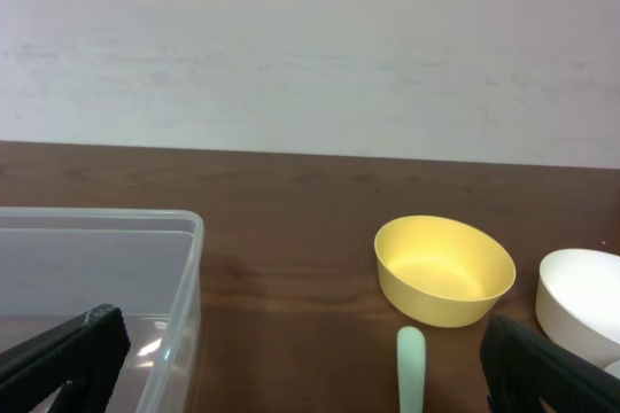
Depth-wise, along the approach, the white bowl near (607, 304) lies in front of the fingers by 19cm.
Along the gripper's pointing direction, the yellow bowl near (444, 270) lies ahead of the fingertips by 25cm.
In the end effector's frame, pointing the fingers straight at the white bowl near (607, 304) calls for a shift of 28cm to the right and 15cm down.
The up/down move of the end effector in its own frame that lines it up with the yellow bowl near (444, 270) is 15cm down.
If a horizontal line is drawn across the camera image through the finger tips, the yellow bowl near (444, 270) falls above it.
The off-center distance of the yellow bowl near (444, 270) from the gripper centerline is 15cm to the right.
